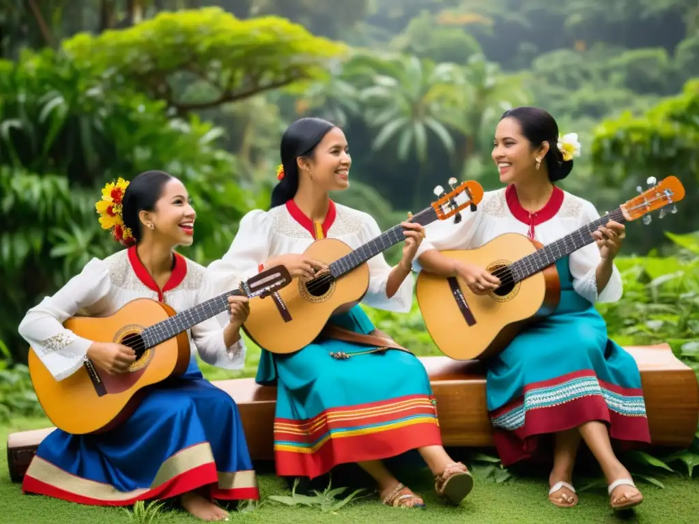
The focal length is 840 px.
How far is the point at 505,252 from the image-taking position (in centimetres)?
346

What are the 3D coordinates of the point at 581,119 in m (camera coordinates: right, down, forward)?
(2.83, -1.74, 10.27)

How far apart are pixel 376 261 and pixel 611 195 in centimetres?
612

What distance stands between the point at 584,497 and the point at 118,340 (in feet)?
6.21

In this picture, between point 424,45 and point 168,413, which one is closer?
point 168,413

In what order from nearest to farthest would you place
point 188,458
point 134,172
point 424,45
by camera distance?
point 188,458 < point 134,172 < point 424,45

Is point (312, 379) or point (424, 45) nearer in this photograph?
point (312, 379)

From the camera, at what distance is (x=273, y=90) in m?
10.2

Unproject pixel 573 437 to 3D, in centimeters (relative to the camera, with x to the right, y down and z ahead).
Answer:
(88, 69, 329)

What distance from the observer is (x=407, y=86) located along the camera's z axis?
35.5 feet

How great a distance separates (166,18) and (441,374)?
23.2 feet

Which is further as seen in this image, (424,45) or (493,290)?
(424,45)

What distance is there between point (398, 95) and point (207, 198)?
13.2ft

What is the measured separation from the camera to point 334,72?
34.2 feet

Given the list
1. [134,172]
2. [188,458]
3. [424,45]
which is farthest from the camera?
[424,45]

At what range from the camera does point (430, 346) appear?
5789 mm

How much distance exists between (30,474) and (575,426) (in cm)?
215

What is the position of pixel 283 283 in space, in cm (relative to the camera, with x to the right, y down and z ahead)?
(-26, 8, 328)

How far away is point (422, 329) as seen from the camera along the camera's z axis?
6.21 meters

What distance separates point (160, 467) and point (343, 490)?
0.71 m

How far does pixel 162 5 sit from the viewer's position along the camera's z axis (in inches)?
387

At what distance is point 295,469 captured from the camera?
3.28m

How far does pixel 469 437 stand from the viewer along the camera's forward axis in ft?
11.7
